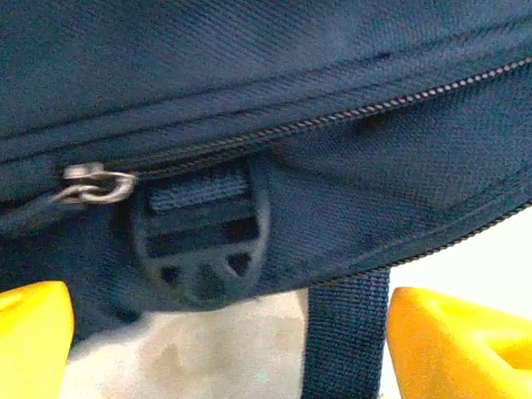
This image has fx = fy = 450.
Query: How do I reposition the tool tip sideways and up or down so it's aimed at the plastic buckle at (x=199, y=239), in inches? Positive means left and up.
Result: 0.3, 0.3
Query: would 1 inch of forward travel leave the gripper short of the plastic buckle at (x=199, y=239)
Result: no
